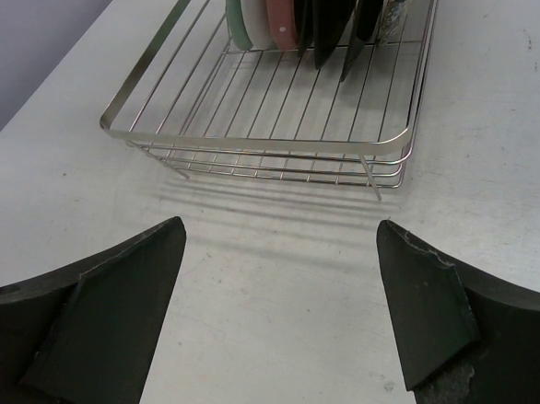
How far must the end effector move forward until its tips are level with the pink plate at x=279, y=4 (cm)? I'd say 30.1cm.
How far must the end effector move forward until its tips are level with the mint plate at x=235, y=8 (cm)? I'd say 31.2cm.
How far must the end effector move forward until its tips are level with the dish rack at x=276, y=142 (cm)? I'd say 12.0cm.
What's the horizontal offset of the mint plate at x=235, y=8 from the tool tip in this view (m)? Estimate: 0.060m left.
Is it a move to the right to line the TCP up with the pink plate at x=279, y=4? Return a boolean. false
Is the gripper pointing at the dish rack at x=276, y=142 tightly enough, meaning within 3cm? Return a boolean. false
